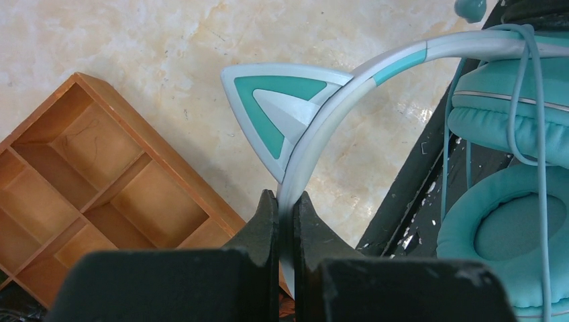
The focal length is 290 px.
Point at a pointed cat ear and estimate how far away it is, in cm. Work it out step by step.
Location: (279, 93)
Opposite edges: (226, 68), (309, 124)
Size in pixels = √((309 − 226)² + (124 − 68)²) = 100 px
Real size ≈ 3.9 cm
Distance from the camera = focal length × real size ÷ size in pixels = 290 × 3.9 ÷ 100 = 11.3 cm
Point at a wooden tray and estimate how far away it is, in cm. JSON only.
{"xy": [103, 191], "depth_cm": 25.9}
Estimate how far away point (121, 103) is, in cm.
28.0
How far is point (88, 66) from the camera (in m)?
0.293
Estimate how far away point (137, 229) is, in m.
0.304
